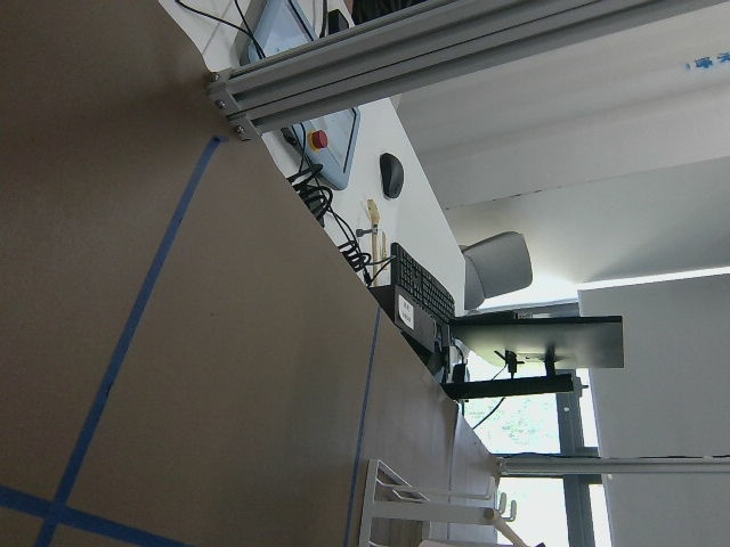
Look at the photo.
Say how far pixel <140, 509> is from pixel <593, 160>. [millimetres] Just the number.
2267

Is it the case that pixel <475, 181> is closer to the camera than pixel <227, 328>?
No

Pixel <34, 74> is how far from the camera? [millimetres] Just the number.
355

